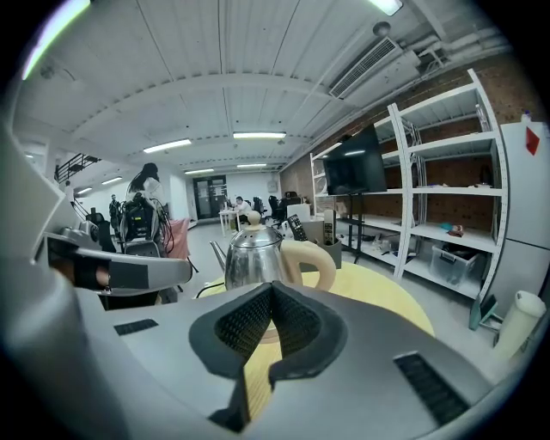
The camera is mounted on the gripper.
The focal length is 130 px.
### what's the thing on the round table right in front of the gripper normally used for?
boiling and pouring water

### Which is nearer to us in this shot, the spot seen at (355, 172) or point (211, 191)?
the spot seen at (355, 172)

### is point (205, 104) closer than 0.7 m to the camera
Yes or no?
no

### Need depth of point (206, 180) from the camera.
about 5.19 m

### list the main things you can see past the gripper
kettle, round table, shelves, black screen, people, ceiling lights

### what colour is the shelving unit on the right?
white

